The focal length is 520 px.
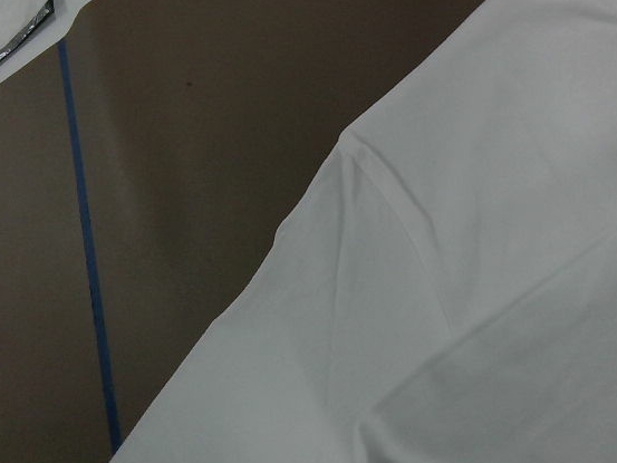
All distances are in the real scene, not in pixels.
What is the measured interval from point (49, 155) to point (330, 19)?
269mm

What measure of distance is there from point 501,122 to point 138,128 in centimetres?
26.6

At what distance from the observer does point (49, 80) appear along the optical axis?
462mm

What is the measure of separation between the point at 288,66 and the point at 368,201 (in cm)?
11.4

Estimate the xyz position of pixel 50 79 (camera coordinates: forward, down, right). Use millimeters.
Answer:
(461, -135, -229)

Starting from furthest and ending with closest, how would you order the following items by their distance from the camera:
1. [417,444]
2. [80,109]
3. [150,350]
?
[80,109]
[150,350]
[417,444]

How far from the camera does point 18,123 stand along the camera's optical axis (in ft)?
1.547

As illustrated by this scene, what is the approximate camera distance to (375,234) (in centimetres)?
29.5

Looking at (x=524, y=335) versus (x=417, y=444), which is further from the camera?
(x=524, y=335)

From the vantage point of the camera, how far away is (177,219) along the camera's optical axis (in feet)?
1.198

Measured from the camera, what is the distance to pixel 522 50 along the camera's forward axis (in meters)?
0.276

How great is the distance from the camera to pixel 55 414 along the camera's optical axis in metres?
0.386

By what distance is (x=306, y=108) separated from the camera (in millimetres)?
333

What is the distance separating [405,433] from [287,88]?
229 millimetres

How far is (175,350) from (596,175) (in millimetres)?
270

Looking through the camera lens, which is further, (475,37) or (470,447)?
(475,37)

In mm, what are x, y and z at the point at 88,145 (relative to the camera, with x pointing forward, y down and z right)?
(422, -70, -179)

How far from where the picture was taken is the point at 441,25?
11.85 inches

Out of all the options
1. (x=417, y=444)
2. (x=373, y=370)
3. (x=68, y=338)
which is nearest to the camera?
(x=417, y=444)

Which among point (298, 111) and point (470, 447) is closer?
point (470, 447)

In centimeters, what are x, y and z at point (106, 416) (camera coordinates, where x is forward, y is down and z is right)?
(36.3, 13.1, -14.2)

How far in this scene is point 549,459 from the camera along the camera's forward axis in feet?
0.734

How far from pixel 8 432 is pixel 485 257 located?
0.386 metres
